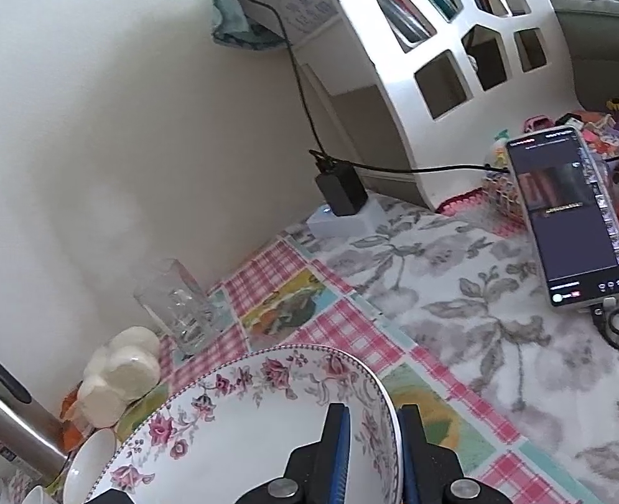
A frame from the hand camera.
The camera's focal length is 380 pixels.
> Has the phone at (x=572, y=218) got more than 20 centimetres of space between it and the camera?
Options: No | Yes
Yes
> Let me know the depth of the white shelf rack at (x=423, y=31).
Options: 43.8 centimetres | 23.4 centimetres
43.8 centimetres
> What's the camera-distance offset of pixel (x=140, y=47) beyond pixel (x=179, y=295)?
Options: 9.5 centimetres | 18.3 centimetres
9.5 centimetres
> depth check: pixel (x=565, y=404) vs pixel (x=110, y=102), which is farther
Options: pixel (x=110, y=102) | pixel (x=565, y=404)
pixel (x=110, y=102)
